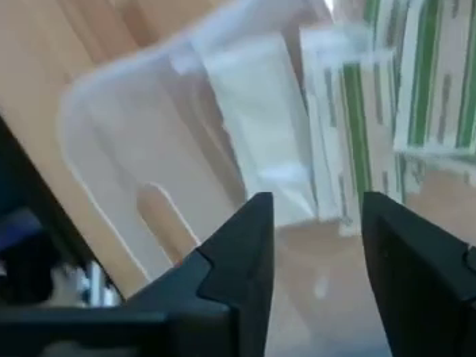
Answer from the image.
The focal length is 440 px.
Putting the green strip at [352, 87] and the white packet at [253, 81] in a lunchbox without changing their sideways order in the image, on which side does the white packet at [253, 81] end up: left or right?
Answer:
left
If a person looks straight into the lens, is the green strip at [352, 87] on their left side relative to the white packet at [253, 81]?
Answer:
yes
